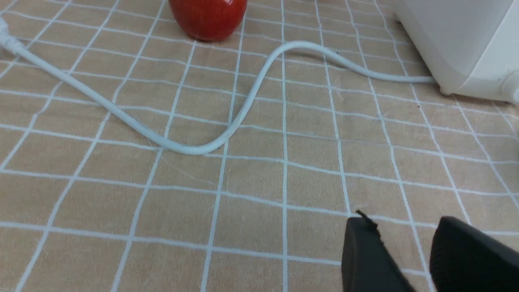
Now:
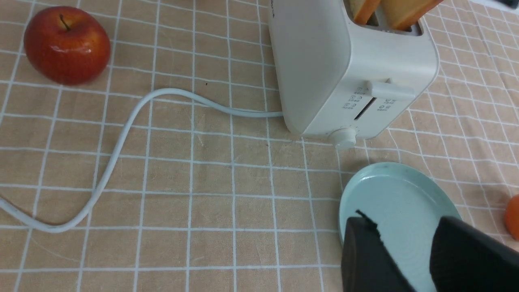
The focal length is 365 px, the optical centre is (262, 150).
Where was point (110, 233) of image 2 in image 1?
[250, 163]
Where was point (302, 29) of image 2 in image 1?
out of view
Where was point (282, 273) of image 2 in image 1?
hidden
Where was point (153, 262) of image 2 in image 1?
[304, 199]
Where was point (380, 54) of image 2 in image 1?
out of view
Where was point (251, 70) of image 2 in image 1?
[383, 45]
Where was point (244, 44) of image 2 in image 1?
[370, 27]
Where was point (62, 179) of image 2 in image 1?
[196, 109]
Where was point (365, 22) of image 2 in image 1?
out of view
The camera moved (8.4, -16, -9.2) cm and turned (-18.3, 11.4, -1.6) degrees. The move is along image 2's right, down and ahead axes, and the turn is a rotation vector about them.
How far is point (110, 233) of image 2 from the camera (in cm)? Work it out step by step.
In image 1: (250, 163)
Lens distortion: small
Corrected for the turn = (250, 163) rotated by (18.3, -11.4, 1.6) degrees = (174, 40)
Shift in y = 40 − 233 = -193 px
Pixels from centre = 40 − 150 = -110 px
Depth = (focal length × move down − pixels from centre × move ahead) / shift = (365 × (-16) − (-110) × (-9.2)) / (-193) = (-5840 − 1012) / (-193) = -6852 / (-193) = 35.5 cm
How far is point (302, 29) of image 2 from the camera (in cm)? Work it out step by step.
In image 1: out of view, so can't triangulate
Depth ≈ 41.0 cm
